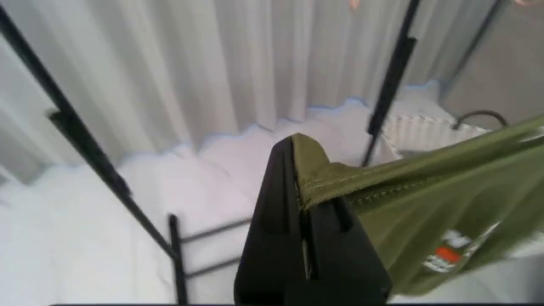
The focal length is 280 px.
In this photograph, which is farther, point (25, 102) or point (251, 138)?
point (251, 138)

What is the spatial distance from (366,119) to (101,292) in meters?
1.450

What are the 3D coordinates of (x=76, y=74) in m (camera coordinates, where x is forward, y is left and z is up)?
(1.019, 0.736, 0.304)

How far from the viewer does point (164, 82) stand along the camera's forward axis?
1120mm

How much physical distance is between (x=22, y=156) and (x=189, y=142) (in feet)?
2.334

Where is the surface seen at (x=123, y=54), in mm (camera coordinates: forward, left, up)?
(1010, 550, 373)

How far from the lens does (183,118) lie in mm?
1243

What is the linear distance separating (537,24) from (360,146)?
0.870m

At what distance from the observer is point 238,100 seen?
1322 mm

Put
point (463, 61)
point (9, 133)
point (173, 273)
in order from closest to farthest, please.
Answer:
point (173, 273) < point (9, 133) < point (463, 61)

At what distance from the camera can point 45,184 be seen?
127.0cm

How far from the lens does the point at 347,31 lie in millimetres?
1239

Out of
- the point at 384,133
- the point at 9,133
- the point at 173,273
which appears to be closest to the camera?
the point at 384,133

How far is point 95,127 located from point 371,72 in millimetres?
1355

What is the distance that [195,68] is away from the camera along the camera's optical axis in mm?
1158

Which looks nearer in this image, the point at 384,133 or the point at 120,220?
the point at 384,133

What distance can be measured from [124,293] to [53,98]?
0.780 meters

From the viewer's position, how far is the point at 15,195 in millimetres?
1232

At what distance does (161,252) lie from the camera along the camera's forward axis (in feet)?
3.463

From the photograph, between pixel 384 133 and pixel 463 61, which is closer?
pixel 384 133

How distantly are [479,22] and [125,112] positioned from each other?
183.2 centimetres

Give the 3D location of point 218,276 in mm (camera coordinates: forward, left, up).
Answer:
(997, 194, -446)

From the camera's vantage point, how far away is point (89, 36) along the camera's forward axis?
940mm
